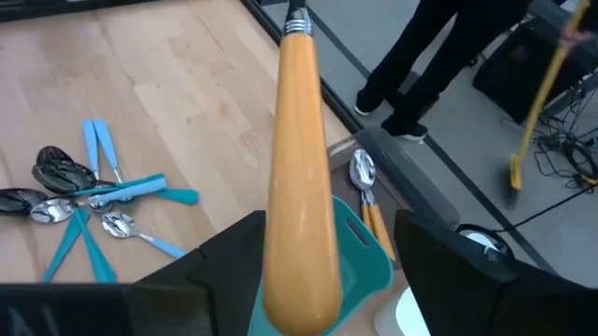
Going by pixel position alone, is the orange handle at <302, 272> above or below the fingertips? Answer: The orange handle at <302, 272> appears below the fingertips in the photo.
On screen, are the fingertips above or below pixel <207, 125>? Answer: In the picture, the fingertips are below pixel <207, 125>.
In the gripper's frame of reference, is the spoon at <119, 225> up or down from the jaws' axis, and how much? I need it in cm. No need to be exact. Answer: Go 15 cm down.
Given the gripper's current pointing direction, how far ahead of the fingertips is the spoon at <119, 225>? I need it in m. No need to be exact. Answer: Close to 0.24 m.
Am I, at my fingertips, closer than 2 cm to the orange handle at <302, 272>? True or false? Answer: false
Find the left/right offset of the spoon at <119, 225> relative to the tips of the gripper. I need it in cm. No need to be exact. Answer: Should be 25 cm left.
